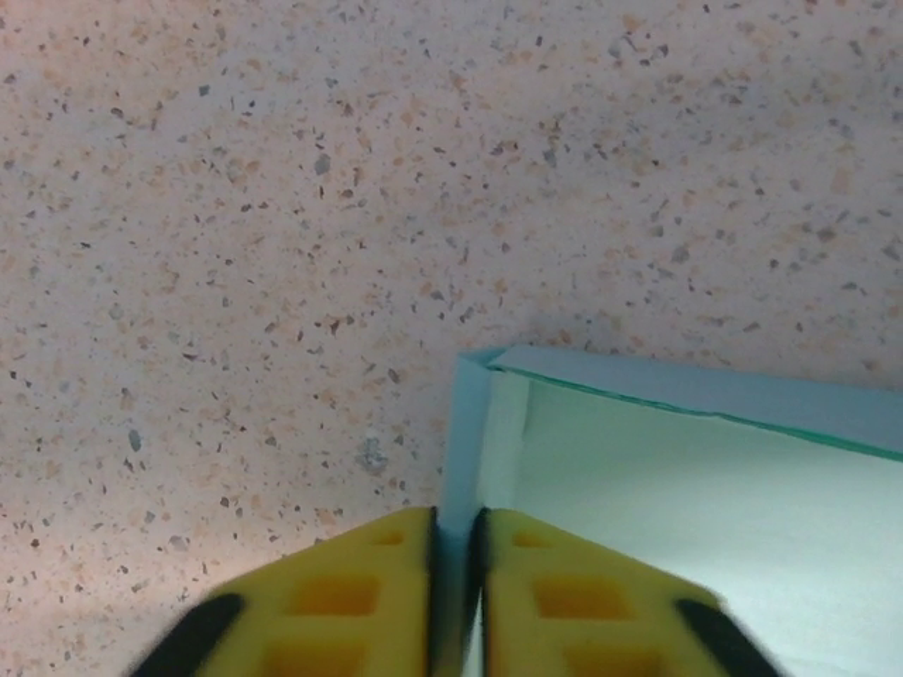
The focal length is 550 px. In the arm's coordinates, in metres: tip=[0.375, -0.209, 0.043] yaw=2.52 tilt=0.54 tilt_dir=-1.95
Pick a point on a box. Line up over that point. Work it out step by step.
Box: at (679, 494)
Going straight down, the gripper lands at: (458, 539)
Gap right in the image ≈ 0.043 m
Gap up in the image ≈ 0.002 m
Image right, in the arm's axes = (cos(yaw), sin(yaw)) = (cos(2.52), sin(2.52)) = (-0.813, 0.582)
Image up, in the arm's axes = (-sin(yaw), cos(yaw)) = (-0.582, -0.813)
Move = gap right × image right + gap up × image up = 0.043 × (-0.813, 0.582) + 0.002 × (-0.582, -0.813) = (-0.036, 0.023) m
Target = tip + move = (0.375, -0.209) + (-0.036, 0.023) = (0.339, -0.186) m
Distance to move = √((-0.036)² + 0.023²) = 0.043 m
Lined up already (within 0.02 m)? 0.043 ≥ 0.02, so no
